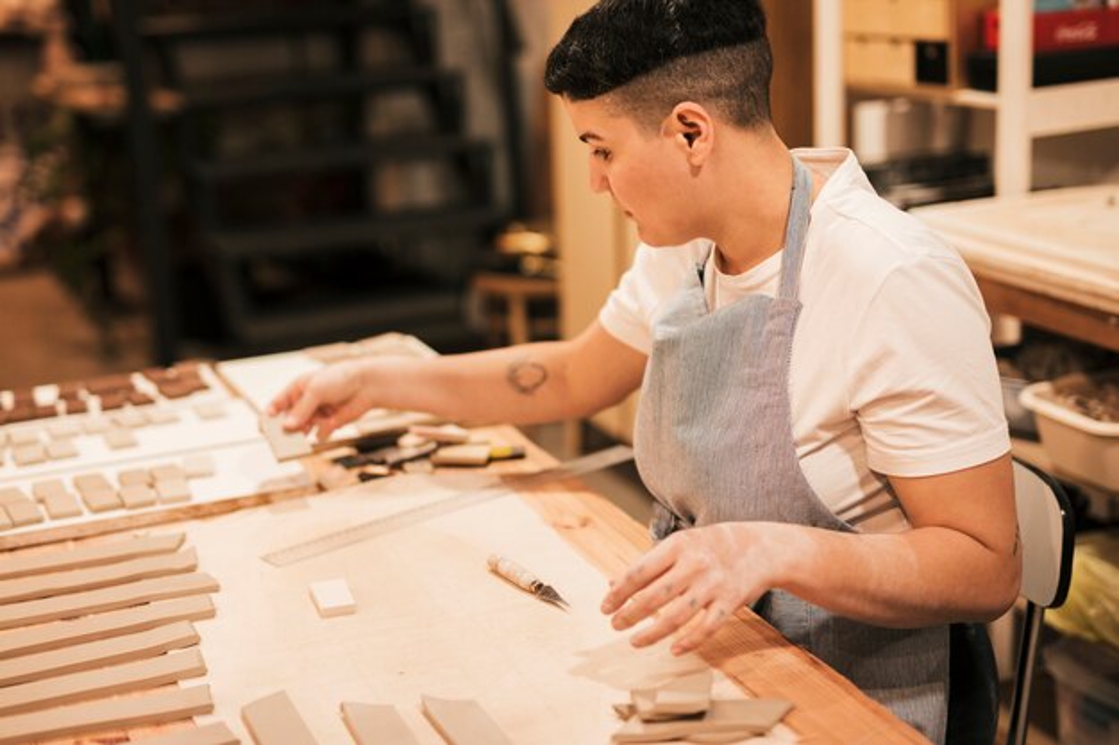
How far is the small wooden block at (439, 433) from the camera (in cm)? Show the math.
Edges: (410, 434), (471, 434)
Physical size across the line of sight: about 9.2 cm
Size in pixels = 471 - 410 = 61 px
Focal length: about 1380 px
Distance = focal length * physical size / size in pixels = 1380 * 9.2 / 61 = 208.1 cm
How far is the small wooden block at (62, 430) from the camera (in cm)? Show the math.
Edges: (48, 435), (81, 425)
Physical size across the line of sight: about 5.4 cm
Size in pixels = sqrt((81 - 48)^2 + (435 - 425)^2) = 34 px
Distance = focal length * physical size / size in pixels = 1380 * 5.4 / 34 = 219.2 cm
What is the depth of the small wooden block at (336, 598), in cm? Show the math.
Edges: (310, 598), (354, 598)
Physical size across the line of sight: about 5.0 cm
Size in pixels = 354 - 310 = 44 px
Distance = focal length * physical size / size in pixels = 1380 * 5.0 / 44 = 156.8 cm
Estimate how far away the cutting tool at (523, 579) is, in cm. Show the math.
Edges: (487, 559), (568, 606)
Physical size across the line of sight: about 11.0 cm
Size in pixels = sqrt((568 - 487)^2 + (606 - 559)^2) = 94 px
Distance = focal length * physical size / size in pixels = 1380 * 11.0 / 94 = 161.5 cm
